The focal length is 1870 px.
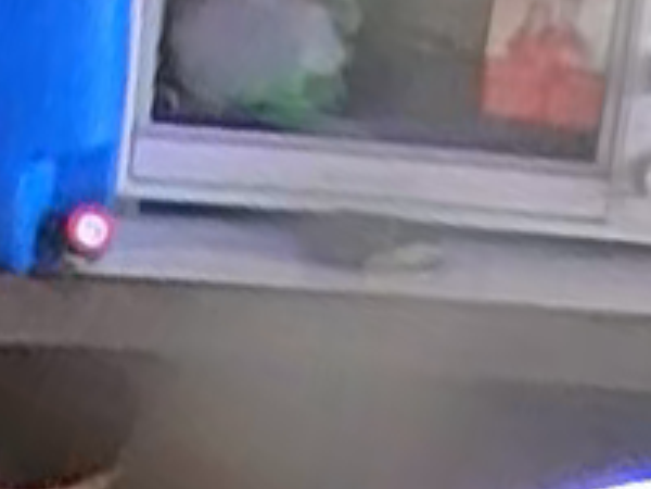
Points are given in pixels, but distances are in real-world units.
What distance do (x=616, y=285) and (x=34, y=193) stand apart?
0.595 meters

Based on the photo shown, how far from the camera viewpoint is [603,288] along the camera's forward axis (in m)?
1.855

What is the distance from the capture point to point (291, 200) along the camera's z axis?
175.6cm

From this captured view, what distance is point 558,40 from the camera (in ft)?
5.693

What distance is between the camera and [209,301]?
1780 millimetres

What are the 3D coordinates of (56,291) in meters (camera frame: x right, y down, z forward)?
(-0.222, 0.039, 1.549)

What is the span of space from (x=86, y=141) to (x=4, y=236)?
0.113 meters

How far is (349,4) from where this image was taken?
1.736 meters

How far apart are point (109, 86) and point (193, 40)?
361 mm

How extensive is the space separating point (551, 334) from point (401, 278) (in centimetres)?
16.0

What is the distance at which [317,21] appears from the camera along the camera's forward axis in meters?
1.759

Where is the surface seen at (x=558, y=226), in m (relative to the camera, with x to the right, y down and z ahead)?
(0.229, -0.018, 1.843)

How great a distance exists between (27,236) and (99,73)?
0.512 ft

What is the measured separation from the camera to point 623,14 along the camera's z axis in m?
1.687

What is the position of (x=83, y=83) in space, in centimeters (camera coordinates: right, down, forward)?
(-20.0, -13.3, 154.0)

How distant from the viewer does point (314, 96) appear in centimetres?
185.3

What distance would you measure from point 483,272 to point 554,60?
0.778ft

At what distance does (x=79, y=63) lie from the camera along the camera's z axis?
1526 mm
